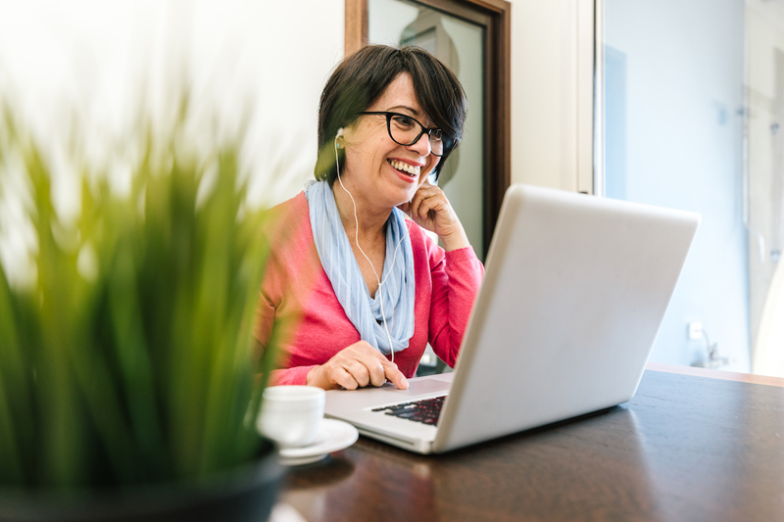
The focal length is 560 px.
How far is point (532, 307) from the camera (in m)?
0.583
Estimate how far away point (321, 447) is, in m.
0.536
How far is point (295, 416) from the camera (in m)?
0.517
